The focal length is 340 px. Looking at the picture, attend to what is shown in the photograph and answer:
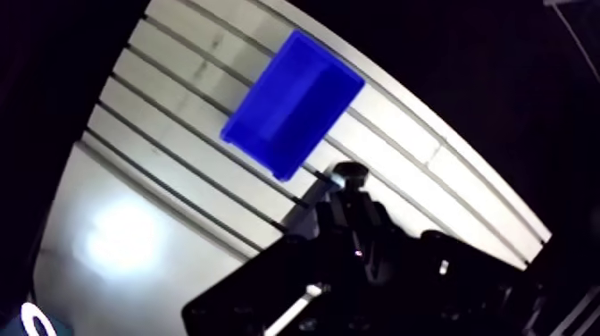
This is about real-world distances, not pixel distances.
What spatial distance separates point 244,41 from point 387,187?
0.293 meters

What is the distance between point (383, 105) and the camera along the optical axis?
459mm

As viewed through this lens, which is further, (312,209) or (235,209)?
(235,209)

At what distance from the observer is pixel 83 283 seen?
548mm

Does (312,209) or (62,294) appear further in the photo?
(62,294)

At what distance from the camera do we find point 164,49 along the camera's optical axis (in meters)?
0.444

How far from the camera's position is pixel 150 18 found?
435mm

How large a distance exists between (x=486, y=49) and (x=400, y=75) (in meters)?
0.446

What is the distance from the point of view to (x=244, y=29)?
43.5cm

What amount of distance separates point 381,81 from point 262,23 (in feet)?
0.593

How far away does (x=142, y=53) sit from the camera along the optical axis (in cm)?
45.1

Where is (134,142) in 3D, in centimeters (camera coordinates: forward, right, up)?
(48.1, -23.1, 4.4)

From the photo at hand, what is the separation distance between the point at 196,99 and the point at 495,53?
4.549ft

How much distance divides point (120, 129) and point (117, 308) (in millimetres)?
344

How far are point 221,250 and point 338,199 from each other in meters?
0.388

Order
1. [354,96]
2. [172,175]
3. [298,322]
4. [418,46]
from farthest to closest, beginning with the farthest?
[418,46]
[172,175]
[354,96]
[298,322]

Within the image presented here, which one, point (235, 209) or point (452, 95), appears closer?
point (235, 209)

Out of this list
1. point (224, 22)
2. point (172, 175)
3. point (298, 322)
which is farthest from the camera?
point (172, 175)

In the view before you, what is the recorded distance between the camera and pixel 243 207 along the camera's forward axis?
0.506m

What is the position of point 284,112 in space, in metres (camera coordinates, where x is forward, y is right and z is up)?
(0.464, -0.004, 0.081)

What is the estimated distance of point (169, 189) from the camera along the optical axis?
1.649 feet

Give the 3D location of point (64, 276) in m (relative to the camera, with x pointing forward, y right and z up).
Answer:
(0.546, -0.436, -0.206)

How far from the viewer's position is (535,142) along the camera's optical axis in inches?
53.49
